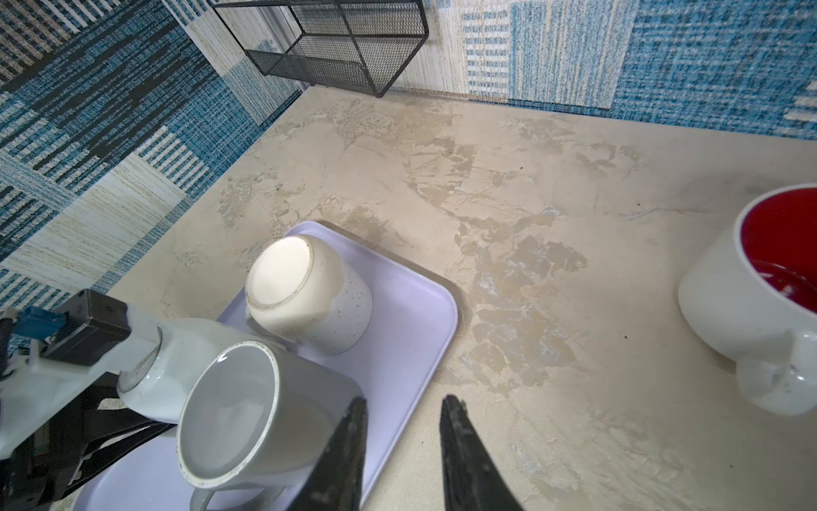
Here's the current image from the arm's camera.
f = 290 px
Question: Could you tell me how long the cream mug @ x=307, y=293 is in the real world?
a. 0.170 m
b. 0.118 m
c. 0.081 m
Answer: b. 0.118 m

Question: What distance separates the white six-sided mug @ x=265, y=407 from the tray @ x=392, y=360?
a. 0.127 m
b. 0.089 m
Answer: a. 0.127 m

